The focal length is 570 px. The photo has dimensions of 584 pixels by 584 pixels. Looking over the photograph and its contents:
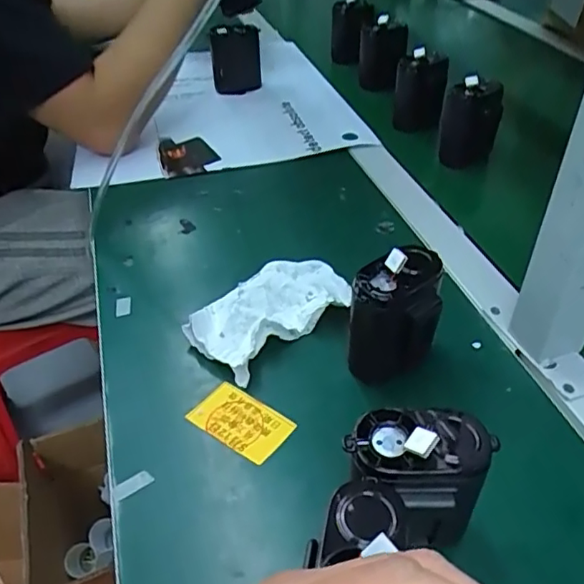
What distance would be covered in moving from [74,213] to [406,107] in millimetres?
432

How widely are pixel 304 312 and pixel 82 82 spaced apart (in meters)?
0.34

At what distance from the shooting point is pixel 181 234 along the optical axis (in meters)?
0.55

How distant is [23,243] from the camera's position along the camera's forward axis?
28.57 inches

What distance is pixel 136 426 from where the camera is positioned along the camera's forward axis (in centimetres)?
39.3

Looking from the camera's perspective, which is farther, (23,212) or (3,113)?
(23,212)

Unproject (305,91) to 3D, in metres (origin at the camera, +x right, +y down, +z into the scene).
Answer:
(0.019, -0.283, 0.805)

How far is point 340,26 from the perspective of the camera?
862 millimetres

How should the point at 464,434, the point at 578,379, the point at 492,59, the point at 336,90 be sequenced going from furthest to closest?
the point at 492,59, the point at 336,90, the point at 578,379, the point at 464,434

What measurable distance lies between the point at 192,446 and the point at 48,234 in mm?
454

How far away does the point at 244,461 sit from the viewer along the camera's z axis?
362 mm

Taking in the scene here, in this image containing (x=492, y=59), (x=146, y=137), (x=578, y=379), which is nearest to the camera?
(x=578, y=379)

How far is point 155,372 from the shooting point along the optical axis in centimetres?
43.3

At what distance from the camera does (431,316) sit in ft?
1.23

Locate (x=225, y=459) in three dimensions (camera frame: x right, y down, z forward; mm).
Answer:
(-43, 107, 364)

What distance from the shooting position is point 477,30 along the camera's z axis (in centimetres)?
125.5

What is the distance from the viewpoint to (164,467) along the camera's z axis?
36.2cm

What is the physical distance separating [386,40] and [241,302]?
1.571 ft

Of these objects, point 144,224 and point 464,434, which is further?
point 144,224

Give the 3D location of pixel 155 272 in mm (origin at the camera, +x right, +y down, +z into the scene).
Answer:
(-125, -18, 521)

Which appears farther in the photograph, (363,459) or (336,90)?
(336,90)

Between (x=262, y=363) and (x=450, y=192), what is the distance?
35.9cm

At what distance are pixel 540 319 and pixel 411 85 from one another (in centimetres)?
38.0
